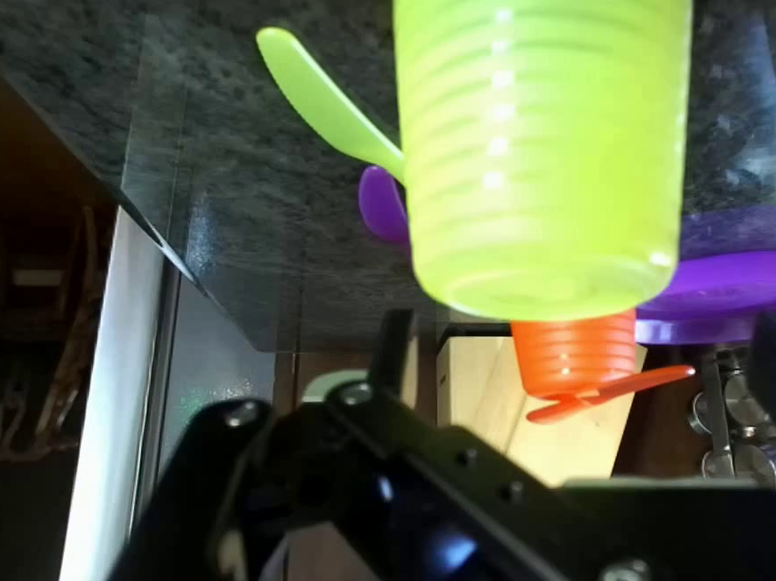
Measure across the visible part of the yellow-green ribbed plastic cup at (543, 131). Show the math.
True size ≈ 6.1 cm
Opposite edges: (400, 131), (684, 131)
Size in pixels = 684 − 400 = 284 px
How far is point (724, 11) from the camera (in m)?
0.18
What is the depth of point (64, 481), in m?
2.39
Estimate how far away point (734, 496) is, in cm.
9.3
